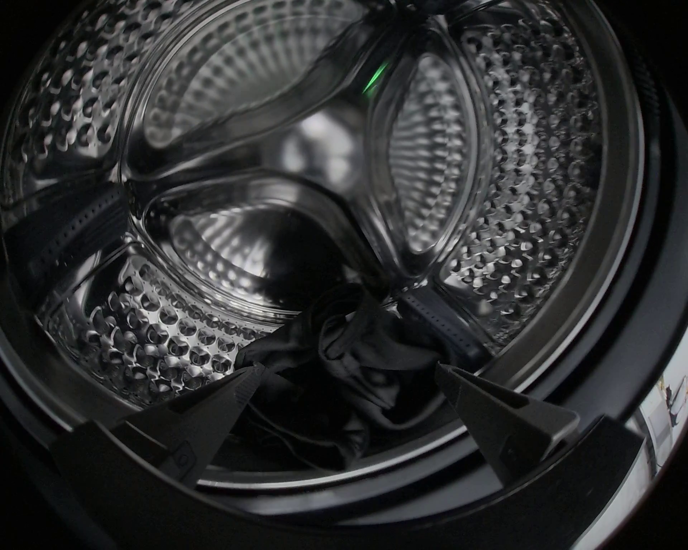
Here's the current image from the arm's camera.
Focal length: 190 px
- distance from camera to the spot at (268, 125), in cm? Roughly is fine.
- Looks like 14 centimeters.
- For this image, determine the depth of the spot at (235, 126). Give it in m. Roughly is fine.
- The depth is 0.14 meters.
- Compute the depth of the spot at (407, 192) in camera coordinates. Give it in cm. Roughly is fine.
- Depth: 23 centimeters.
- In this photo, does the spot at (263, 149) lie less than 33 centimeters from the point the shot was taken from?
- yes
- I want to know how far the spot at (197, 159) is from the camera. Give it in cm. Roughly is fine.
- Roughly 15 centimeters from the viewpoint.
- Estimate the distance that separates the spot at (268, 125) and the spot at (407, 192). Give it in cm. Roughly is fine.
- They're about 18 centimeters apart.
